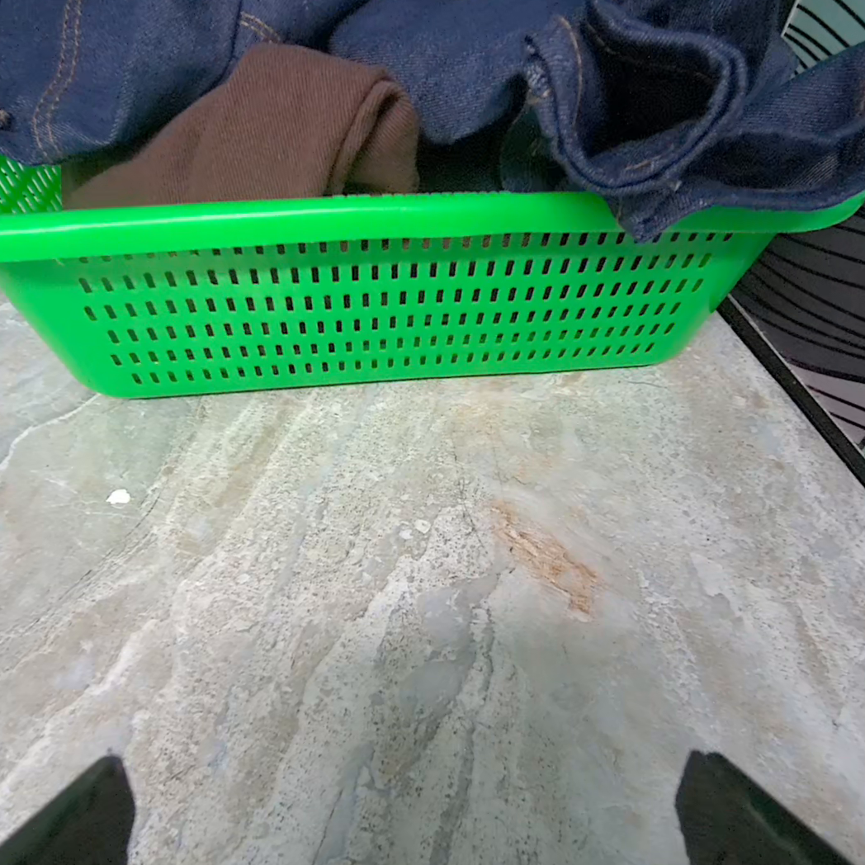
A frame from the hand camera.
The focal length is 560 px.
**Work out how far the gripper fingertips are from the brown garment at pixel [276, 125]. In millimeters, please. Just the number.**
195

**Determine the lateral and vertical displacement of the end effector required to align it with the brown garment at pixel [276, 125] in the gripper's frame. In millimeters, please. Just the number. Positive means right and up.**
[-41, 100]

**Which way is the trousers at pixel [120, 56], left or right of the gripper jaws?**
left

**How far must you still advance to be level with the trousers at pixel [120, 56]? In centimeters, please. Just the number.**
19.5

